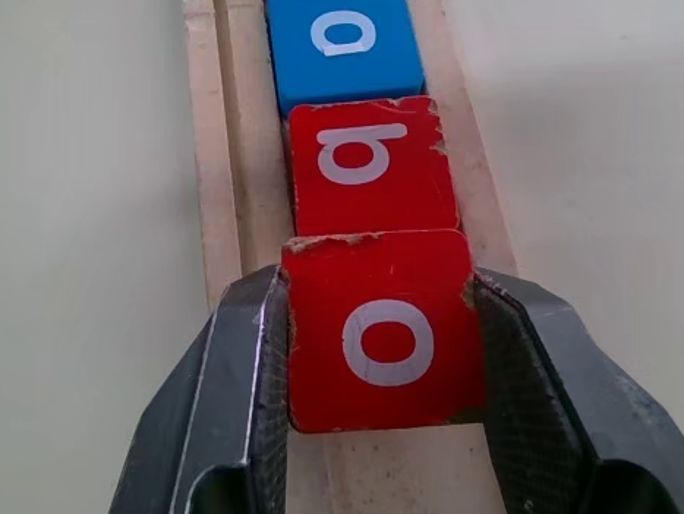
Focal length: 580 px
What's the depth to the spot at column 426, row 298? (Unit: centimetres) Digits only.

9.1

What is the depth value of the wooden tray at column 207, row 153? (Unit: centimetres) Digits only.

11.5

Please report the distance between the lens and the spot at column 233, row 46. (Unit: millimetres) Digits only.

124

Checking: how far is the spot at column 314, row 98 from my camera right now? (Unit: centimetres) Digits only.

11.4

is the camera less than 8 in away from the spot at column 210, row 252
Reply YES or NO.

YES

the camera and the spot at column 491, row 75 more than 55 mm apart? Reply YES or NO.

YES

